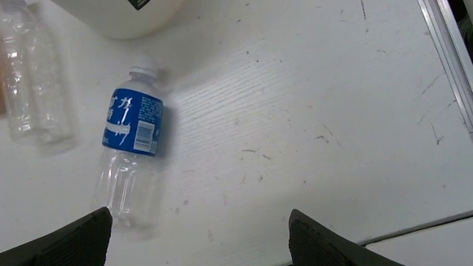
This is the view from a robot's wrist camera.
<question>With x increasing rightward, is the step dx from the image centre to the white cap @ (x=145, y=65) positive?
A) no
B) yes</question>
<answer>A) no</answer>
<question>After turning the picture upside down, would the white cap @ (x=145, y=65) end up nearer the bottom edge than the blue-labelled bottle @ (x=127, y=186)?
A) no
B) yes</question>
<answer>B) yes</answer>
